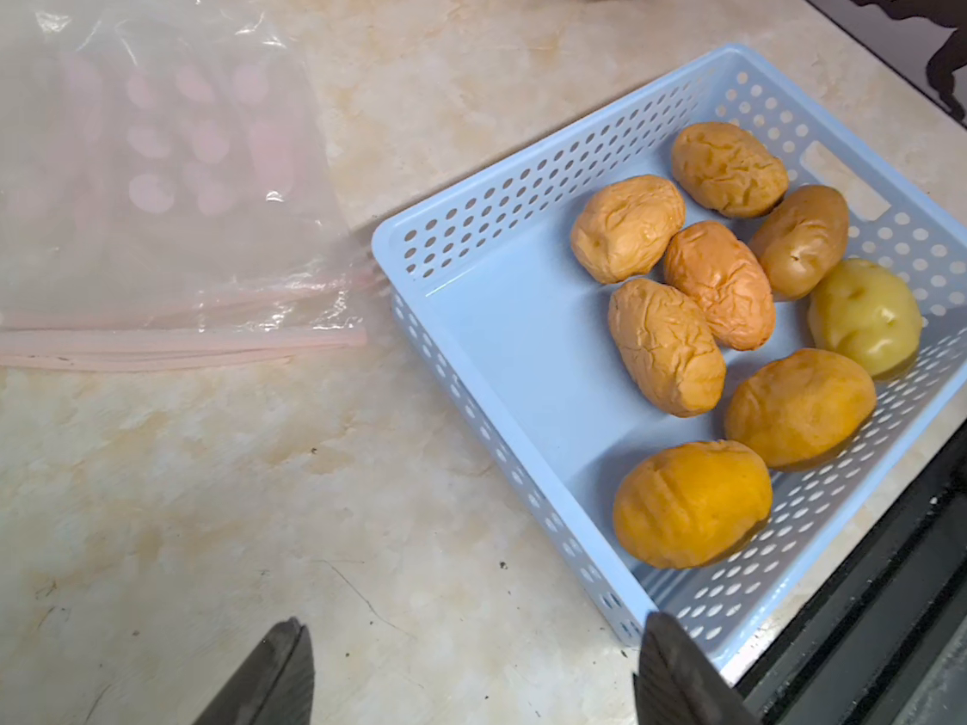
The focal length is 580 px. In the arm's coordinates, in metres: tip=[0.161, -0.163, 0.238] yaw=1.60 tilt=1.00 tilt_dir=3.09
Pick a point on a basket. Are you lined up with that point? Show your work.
Basket: at (491, 233)
Going straight down, the gripper lands at: (417, 678)
Gap right in the picture ≈ 0.041 m
Gap up in the picture ≈ 0.245 m
Picture right, in the arm's axes = (cos(yaw), sin(yaw)) = (cos(1.60), sin(1.60)) = (-0.029, 1.000)
Picture up, in the arm's axes = (-sin(yaw), cos(yaw)) = (-1.000, -0.029)
Move = gap right × picture right + gap up × picture up = 0.041 × (-0.029, 1.000) + 0.245 × (-1.000, -0.029) = (-0.246, 0.034) m
Target = tip + move = (0.161, -0.163) + (-0.246, 0.034) = (-0.085, -0.129) m
Distance to move = √((-0.246)² + 0.034²) = 0.248 m
Lined up (within 0.02 m)? 0.248 ≥ 0.02, so no
